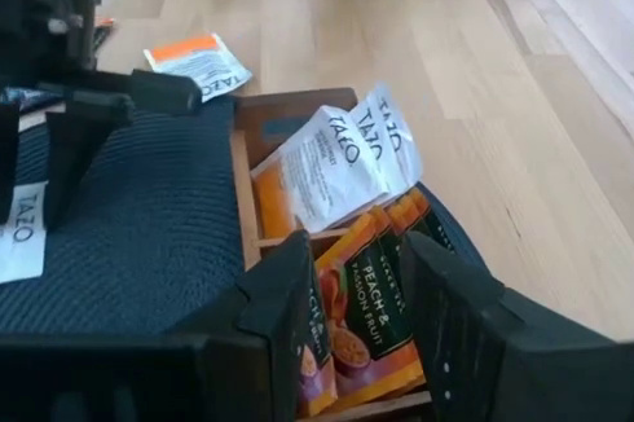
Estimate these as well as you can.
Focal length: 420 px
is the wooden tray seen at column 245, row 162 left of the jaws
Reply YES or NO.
YES

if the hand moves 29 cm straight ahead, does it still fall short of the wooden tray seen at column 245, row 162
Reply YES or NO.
NO

